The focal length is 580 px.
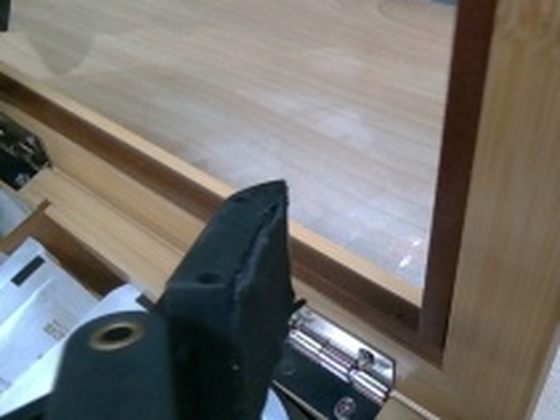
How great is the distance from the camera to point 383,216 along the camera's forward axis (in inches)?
9.46

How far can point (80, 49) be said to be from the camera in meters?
0.371

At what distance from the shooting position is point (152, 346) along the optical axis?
66 mm

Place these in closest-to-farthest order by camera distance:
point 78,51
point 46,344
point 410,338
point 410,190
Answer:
point 410,338 < point 46,344 < point 410,190 < point 78,51

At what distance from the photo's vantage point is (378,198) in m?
0.246

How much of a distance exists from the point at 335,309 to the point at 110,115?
234 millimetres

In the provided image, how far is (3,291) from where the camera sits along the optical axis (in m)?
0.185

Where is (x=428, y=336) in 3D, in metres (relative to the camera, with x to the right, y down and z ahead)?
(0.029, 0.025, 0.111)

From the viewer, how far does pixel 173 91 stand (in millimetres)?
323

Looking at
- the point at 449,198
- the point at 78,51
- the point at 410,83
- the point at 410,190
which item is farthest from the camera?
the point at 78,51

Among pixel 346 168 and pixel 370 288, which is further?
pixel 346 168

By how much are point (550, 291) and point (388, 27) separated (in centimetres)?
26.4

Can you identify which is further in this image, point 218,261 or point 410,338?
point 410,338

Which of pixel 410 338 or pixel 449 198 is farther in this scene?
pixel 410 338

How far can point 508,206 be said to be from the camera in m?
0.065

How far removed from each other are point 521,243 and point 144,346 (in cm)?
4.5

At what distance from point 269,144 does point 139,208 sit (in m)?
0.120

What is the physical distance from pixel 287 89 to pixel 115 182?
147 mm

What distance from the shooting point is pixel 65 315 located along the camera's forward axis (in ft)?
0.629

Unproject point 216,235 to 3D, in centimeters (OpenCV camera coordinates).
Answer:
(-0.8, 0.3, 8.4)

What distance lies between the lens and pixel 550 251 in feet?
0.215

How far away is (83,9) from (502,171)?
1.276ft

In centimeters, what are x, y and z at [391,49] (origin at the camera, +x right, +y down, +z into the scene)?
(5.9, -8.5, 29.7)
